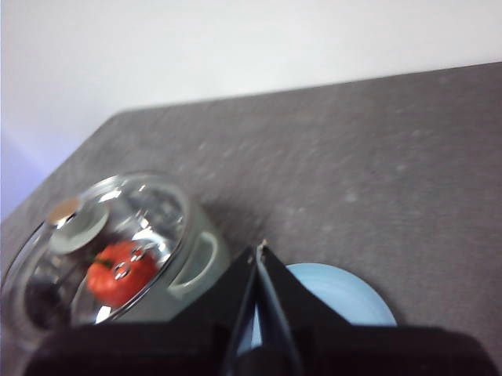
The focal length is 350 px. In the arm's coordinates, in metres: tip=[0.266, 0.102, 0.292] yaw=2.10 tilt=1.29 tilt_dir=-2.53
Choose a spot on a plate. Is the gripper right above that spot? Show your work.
Plate: at (337, 293)
Spot straight below the gripper: below the picture
Error right in the picture ≈ 0.022 m
Error up in the picture ≈ 0.157 m
Picture right, in the arm's axes = (cos(yaw), sin(yaw)) = (cos(2.10), sin(2.10)) = (-0.505, 0.863)
Picture up, in the arm's axes = (-sin(yaw), cos(yaw)) = (-0.863, -0.505)
Move = error right · picture right + error up · picture up = 0.022 · (-0.505, 0.863) + 0.157 · (-0.863, -0.505) = (-0.147, -0.060) m
Goal = tip + move = (0.266, 0.102) + (-0.147, -0.060) = (0.119, 0.042) m
Length of the move = √((-0.147)² + (-0.060)²) = 0.159 m
Lined up (within 0.02 m)? 0.159 ≥ 0.02, so no
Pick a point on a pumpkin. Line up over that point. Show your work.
Pumpkin: at (119, 270)
Spot straight below the gripper: below the picture
Error right in the picture ≈ -0.213 m
Error up in the picture ≈ 0.174 m
Picture right, in the arm's axes = (cos(yaw), sin(yaw)) = (cos(2.10), sin(2.10)) = (-0.505, 0.863)
Picture up, in the arm's axes = (-sin(yaw), cos(yaw)) = (-0.863, -0.505)
Move = error right · picture right + error up · picture up = -0.213 · (-0.505, 0.863) + 0.174 · (-0.863, -0.505) = (-0.043, -0.272) m
Goal = tip + move = (0.266, 0.102) + (-0.043, -0.272) = (0.223, -0.170) m
Length of the move = √((-0.043)² + (-0.272)²) = 0.275 m
Already lined up (within 0.02 m)? 0.275 ≥ 0.02, so no
